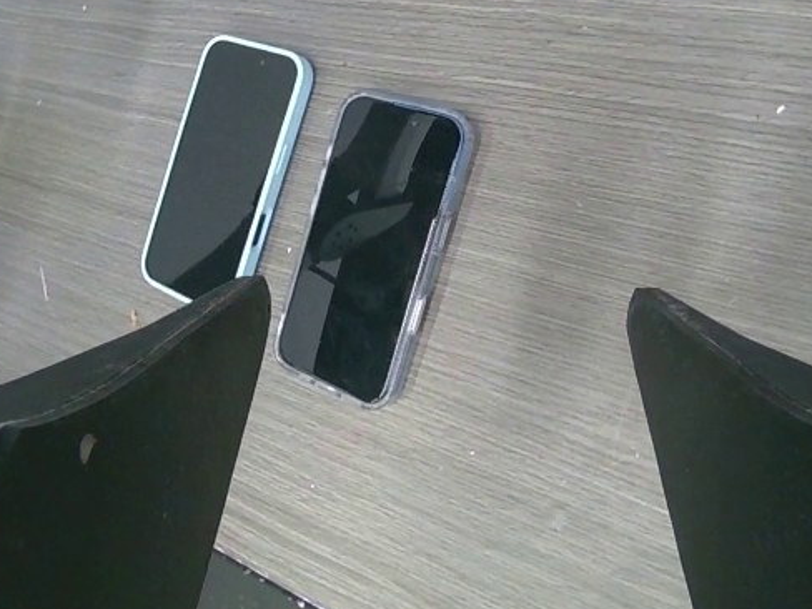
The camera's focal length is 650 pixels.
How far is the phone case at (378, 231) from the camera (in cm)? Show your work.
Real size ≈ 15.0 cm
Endpoints: (334, 391), (415, 101)
Size in the image = √((415 − 334)² + (391 − 101)²) = 301 px
Distance from the camera = focal length × real size / size in the image = 650 × 15.0 / 301 = 32.4 cm
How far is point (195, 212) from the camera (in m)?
0.367
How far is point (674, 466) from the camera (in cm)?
11.8
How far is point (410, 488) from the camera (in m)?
0.317
